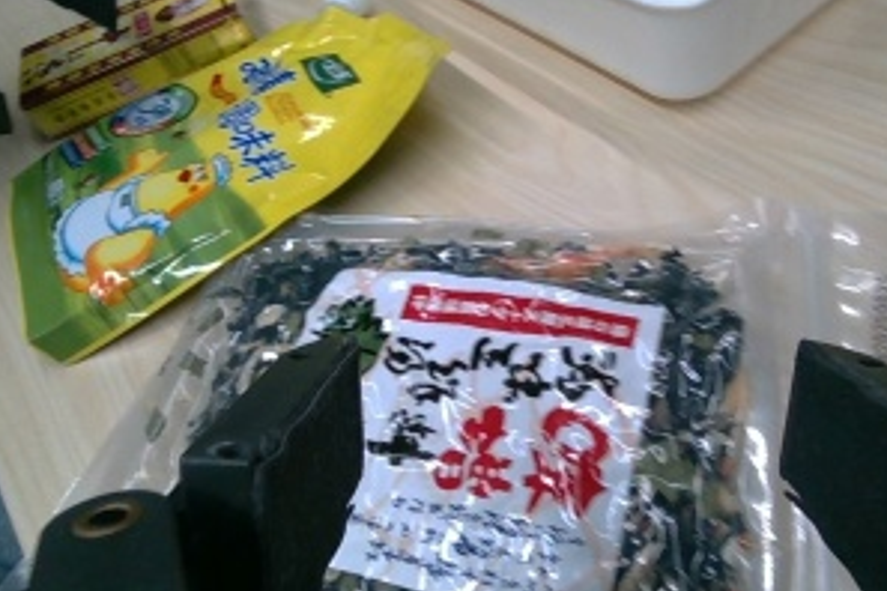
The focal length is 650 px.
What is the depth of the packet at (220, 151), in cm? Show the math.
Actual size: about 20.4 cm
Endpoints: (21, 286), (407, 25)
Size in pixels = sqrt((407 - 21)^2 + (286 - 25)^2) = 466 px
Distance from the camera = focal length * actual size / size in pixels = 650 * 20.4 / 466 = 28.5 cm
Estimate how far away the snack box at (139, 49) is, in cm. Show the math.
Actual size: about 11.6 cm
Endpoints: (23, 100), (234, 9)
Size in pixels = sqrt((234 - 23)^2 + (100 - 9)^2) = 230 px
Distance from the camera = focal length * actual size / size in pixels = 650 * 11.6 / 230 = 32.8 cm
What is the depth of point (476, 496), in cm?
17.9
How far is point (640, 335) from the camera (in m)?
0.198
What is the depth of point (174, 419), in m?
0.226
